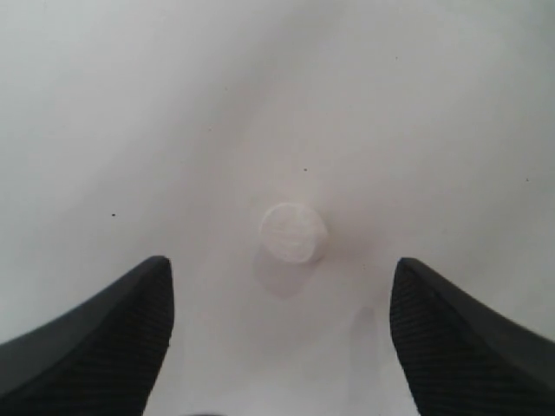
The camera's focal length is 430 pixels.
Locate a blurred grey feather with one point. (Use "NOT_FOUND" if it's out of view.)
NOT_FOUND
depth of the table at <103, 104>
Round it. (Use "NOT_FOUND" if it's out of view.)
Approximately 18 cm.
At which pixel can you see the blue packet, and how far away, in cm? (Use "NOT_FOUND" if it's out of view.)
NOT_FOUND
